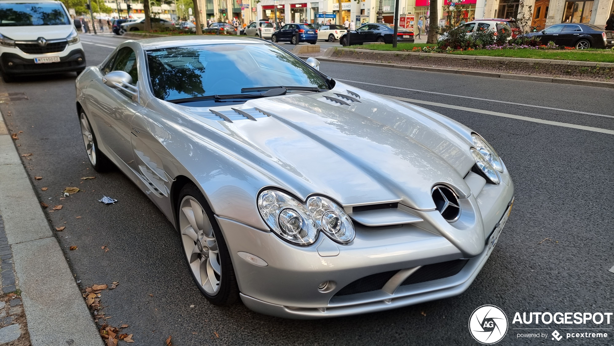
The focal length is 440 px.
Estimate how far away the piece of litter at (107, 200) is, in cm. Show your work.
Edge pixels: (98, 200), (117, 200)
Actual size ~ 17.0 cm
Size in pixels = 117 - 98 = 19 px
Distance from the camera = focal length * actual size / size in pixels = 440 * 17.0 / 19 = 393.7 cm
